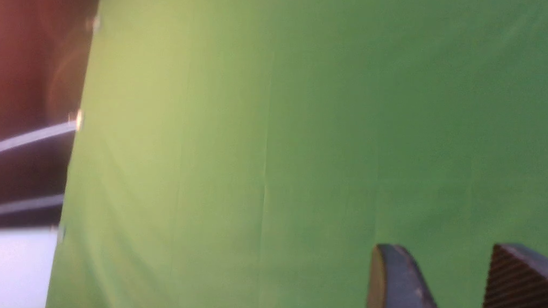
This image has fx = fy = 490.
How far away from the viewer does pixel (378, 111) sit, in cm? ~51.2 centimeters
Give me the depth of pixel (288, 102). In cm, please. ~56.1 centimeters
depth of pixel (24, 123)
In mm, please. ~1099 millimeters
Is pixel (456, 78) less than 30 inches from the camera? yep
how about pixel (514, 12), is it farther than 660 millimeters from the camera nope
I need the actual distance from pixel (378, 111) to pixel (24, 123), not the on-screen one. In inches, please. ~35.0 inches
